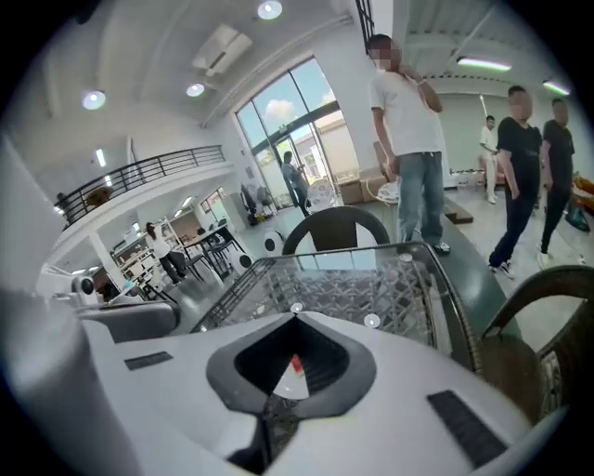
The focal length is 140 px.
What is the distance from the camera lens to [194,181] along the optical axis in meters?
3.447

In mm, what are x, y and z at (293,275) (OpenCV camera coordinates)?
(-10, 101, 418)

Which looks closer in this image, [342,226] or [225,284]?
[342,226]

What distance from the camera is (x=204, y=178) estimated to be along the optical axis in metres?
3.708

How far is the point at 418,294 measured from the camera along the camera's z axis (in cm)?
21.5

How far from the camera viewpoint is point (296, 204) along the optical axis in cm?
470.7

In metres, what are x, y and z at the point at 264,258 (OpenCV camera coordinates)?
(-0.134, 0.070, 0.574)

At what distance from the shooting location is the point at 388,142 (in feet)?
2.397

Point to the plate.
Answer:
(290, 384)

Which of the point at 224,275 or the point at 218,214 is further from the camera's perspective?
the point at 218,214

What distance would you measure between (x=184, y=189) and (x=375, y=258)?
16.301 feet

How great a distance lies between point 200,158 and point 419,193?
18.474 ft

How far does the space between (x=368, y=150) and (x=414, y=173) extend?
299.4cm

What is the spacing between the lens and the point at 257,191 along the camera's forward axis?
4.352 m

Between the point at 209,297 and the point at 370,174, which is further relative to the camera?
the point at 370,174

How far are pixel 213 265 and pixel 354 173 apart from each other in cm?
395.1

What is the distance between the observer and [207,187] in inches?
178.20

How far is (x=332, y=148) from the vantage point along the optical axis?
343.7cm
